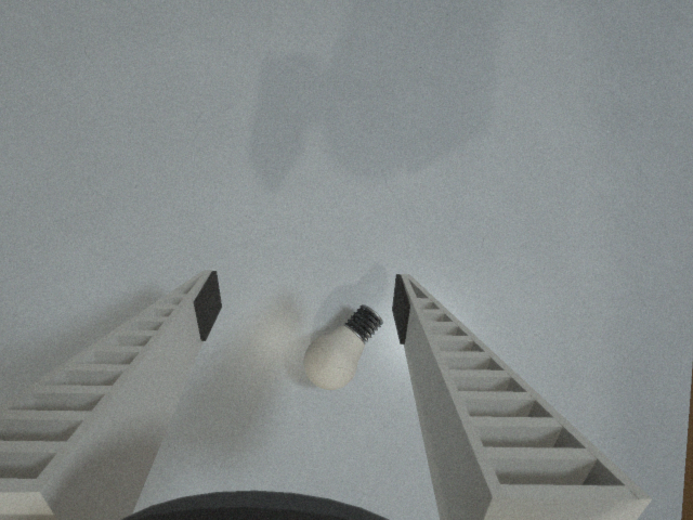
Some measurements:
Ignoring sideways offset, the bulb is ahead of the fingertips along the gripper's pointing direction by 1.5 cm.
Ignoring sideways offset, the spot at <682, 430> is ahead of the fingertips along the gripper's pointing direction by 3.6 cm.
Ignoring sideways offset, the spot at <598, 309> is ahead of the fingertips along the gripper's pointing direction by 8.1 cm.
To bring the tool in line with the bulb, nudge it right.
Measured against the claw, the spot at <682, 430> lies right.
To be in line with the spot at <598, 309>, the fingertips should slide 19.7 cm to the right.
To line the gripper up with the bulb in its own frame, it must move 4.6 cm down.
